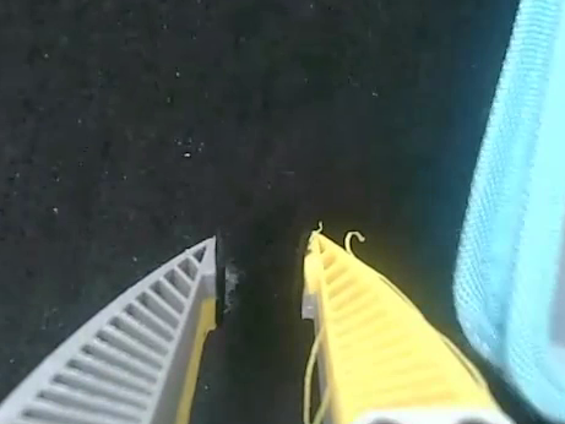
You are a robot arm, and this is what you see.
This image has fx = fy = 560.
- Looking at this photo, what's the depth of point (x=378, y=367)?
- The range from the camera to point (x=378, y=367) is 90 millimetres.
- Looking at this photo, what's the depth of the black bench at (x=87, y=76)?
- The range from the camera to the black bench at (x=87, y=76) is 144 millimetres.
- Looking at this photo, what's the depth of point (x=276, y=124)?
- The range from the camera to point (x=276, y=124) is 146 millimetres.
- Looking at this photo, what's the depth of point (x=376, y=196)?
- The range from the camera to point (x=376, y=196) is 146 millimetres.
